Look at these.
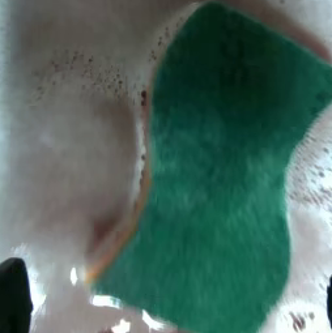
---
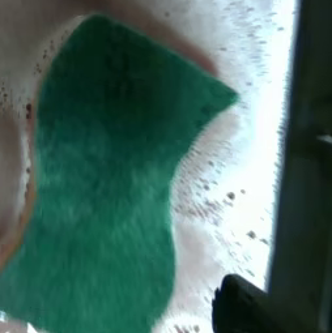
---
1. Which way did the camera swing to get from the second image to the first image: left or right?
left
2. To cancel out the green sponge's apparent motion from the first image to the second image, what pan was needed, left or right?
left
